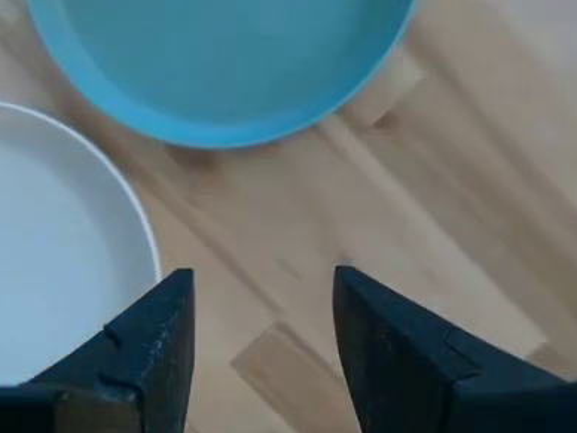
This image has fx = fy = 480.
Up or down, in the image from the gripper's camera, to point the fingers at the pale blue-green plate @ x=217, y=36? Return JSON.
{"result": "up"}

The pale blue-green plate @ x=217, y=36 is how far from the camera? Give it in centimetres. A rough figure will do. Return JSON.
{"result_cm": 24}

